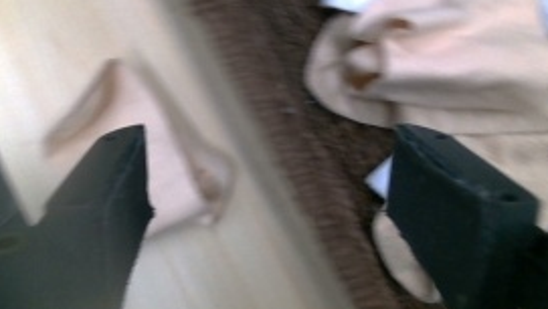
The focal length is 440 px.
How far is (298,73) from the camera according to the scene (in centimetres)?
25.6

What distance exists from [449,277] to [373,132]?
0.579 ft

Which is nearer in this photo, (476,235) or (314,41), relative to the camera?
(476,235)

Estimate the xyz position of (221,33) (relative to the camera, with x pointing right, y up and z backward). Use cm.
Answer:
(-1.9, 4.3, -15.2)

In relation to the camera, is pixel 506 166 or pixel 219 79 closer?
pixel 506 166

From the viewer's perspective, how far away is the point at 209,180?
270 mm

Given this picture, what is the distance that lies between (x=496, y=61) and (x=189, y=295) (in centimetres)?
21.3

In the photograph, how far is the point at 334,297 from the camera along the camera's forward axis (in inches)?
10.66

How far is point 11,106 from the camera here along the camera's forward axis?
27.1 cm

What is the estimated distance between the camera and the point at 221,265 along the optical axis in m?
0.273

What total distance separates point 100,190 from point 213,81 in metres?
0.199

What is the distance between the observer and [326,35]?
0.810 feet

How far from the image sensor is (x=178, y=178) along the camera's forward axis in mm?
270

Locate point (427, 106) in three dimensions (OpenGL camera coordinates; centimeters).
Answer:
(7.8, 2.5, -23.3)

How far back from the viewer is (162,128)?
10.54 inches

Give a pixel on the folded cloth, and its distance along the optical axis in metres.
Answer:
(176, 160), 0.269 metres

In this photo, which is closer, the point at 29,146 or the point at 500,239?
the point at 500,239

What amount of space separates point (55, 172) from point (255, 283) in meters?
0.146
